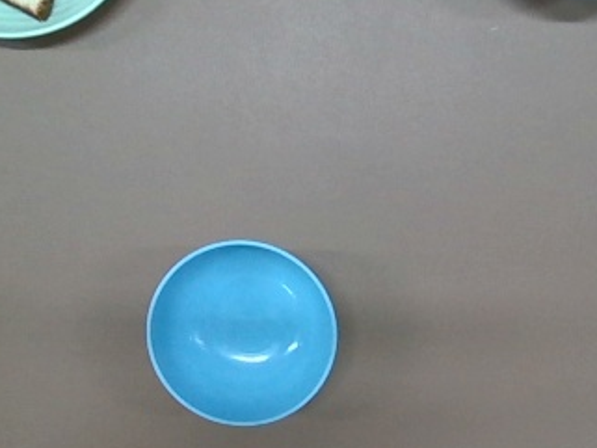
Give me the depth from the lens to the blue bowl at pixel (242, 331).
546 millimetres.
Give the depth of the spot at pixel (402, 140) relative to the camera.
538 millimetres.
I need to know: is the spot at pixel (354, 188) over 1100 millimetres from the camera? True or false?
False.
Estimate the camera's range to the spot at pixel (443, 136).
537 millimetres.
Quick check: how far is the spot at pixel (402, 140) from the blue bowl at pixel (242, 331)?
187 millimetres.
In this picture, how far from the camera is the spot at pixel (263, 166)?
543 millimetres.
